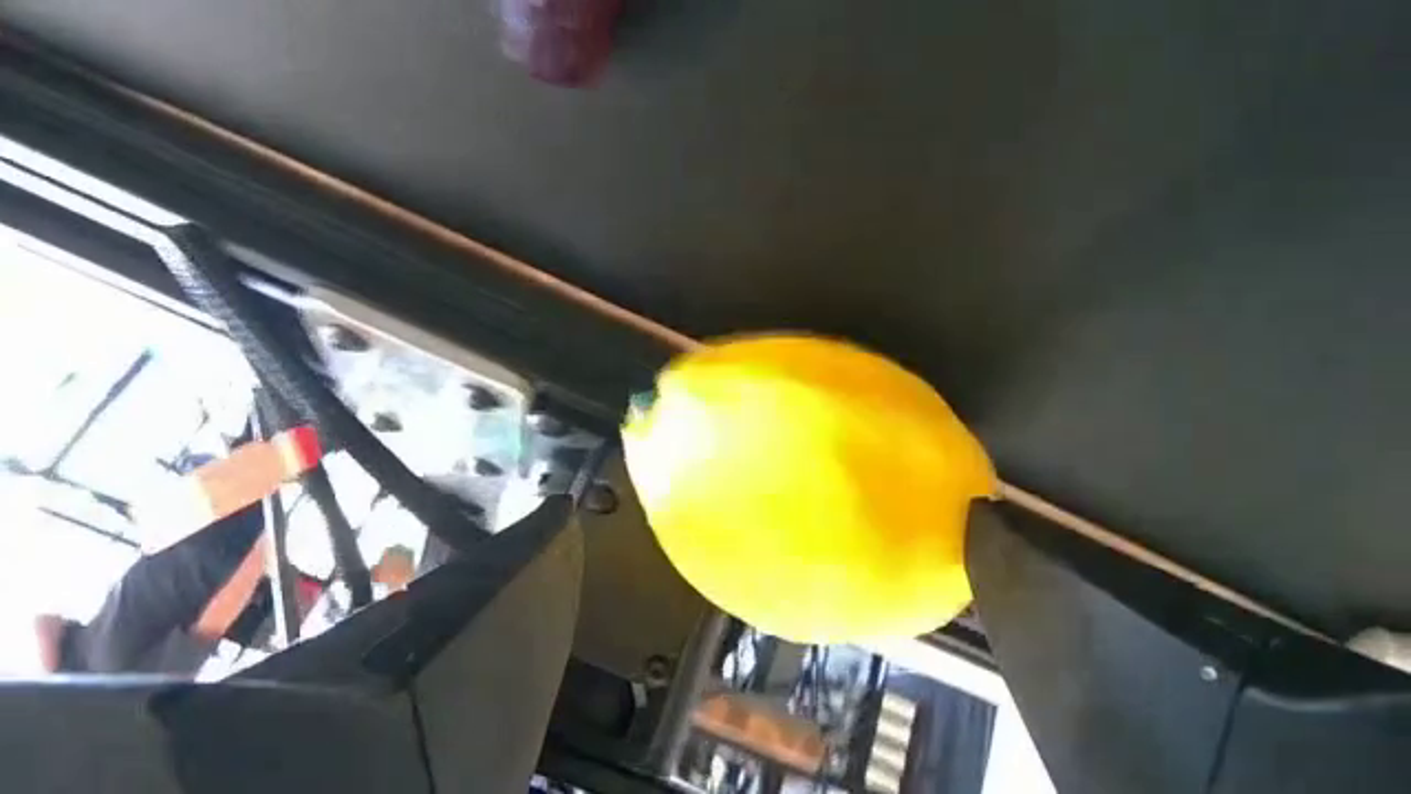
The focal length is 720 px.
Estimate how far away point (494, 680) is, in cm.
7.2
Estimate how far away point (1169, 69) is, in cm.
6.8
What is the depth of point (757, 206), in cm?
10.2
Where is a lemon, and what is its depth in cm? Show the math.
Position in the image: (805, 484)
Edge pixels: (624, 447), (966, 524)
Apparent size = √((966 - 624)² + (524 - 447)²) = 351 px
Real size ≈ 5.4 cm
Depth = focal length · real size / apparent size = 720 · 5.4 / 351 = 11.1 cm
